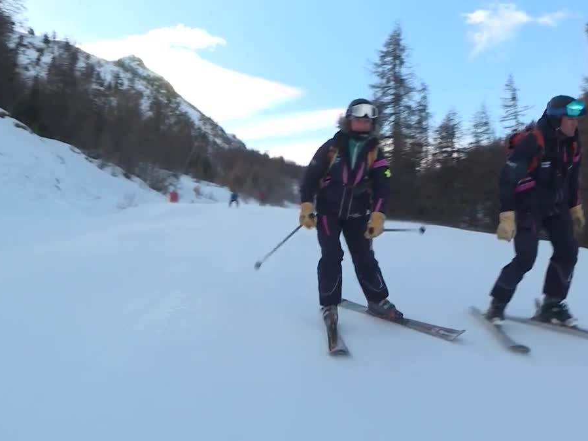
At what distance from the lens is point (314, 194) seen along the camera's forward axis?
4.05 metres

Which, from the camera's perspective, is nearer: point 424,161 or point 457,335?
point 457,335

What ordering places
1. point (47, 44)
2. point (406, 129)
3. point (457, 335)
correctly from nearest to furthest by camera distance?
point (457, 335) < point (406, 129) < point (47, 44)

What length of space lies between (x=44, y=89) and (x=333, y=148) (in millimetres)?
47304

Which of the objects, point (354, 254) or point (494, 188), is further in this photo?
point (494, 188)

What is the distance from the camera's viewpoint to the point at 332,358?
331 centimetres

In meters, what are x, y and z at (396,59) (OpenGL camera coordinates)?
(6.24, 9.78, -31.69)

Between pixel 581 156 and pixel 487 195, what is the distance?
1320 inches

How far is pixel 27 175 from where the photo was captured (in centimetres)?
1937

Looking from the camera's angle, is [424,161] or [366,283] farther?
[424,161]

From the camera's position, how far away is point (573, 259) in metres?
3.92

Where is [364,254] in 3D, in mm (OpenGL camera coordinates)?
(553, -268, -4096)

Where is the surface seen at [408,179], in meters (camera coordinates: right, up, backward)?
(7.32, 2.61, -33.34)

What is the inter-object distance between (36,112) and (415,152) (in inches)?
1003

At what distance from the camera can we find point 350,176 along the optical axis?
3925 mm

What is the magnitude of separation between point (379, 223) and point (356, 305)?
3.13 ft

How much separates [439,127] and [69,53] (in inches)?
1641

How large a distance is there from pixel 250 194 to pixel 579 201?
7059cm

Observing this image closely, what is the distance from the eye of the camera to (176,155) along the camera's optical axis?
63840mm

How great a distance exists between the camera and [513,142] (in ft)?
12.7

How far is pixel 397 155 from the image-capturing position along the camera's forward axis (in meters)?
32.1

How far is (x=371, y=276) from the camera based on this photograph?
4.13m

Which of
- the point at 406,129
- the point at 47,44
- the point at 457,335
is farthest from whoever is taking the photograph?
the point at 47,44
